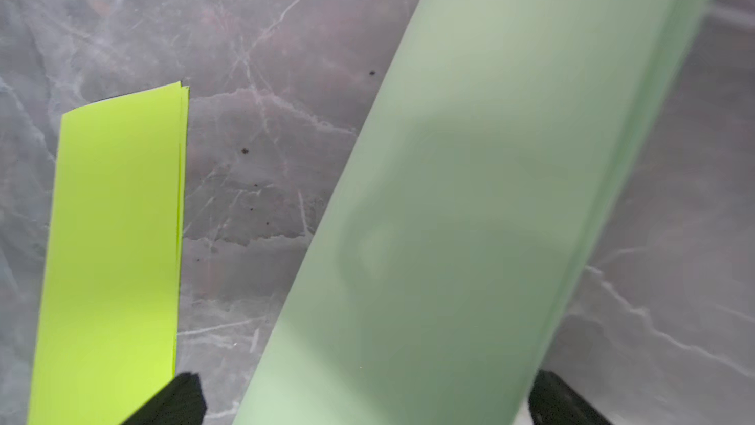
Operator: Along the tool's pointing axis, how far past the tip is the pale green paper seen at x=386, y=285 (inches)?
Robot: 2.2
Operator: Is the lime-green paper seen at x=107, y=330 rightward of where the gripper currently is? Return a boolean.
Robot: False
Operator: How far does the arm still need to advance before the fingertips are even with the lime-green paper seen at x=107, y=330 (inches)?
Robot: 3.2
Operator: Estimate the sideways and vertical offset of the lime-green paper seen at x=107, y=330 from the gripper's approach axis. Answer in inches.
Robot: left: 6.0; down: 2.6
